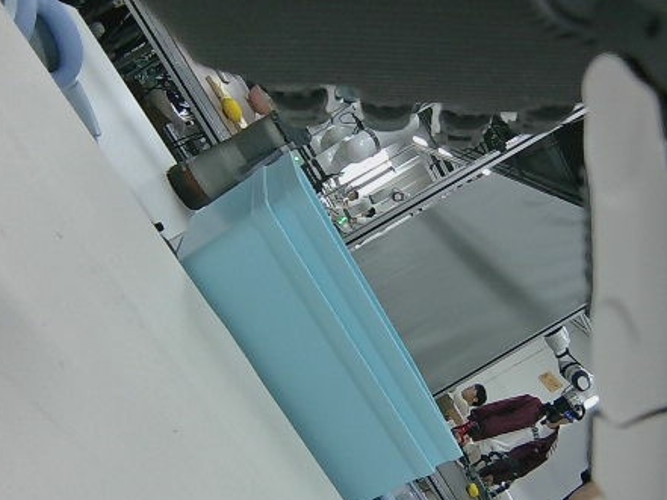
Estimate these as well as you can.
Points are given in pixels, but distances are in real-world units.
What's the length of the vector from pixel (x=359, y=388) to pixel (x=253, y=446)? Answer in a sentence. Answer: A straight line from pixel (x=359, y=388) to pixel (x=253, y=446) would be 16.0 cm long.
how far pixel (x=347, y=53) from pixel (x=176, y=366)
Tell me briefly. Answer: The estimated distance from pixel (x=176, y=366) to pixel (x=347, y=53) is 39.8 cm.
Is pixel (x=359, y=388) or pixel (x=144, y=313) the nearer one? Answer in a sentence. Answer: Checking pixel (x=359, y=388) against pixel (x=144, y=313), the one with less depth is pixel (x=144, y=313).
Depth to pixel (x=660, y=218), please. Tell me briefly. Answer: The camera sees pixel (x=660, y=218) at a depth of 8.0 cm.
Pixel (x=253, y=446): more than 30 cm from the lens or not? True or false? Answer: True.
Depth estimate for pixel (x=244, y=307), please. Tell me briefly. Answer: Measured from the camera, pixel (x=244, y=307) is 61.5 cm away.
Would you say pixel (x=347, y=53) sits under 6.1 cm away from the camera? True or false? Answer: False.
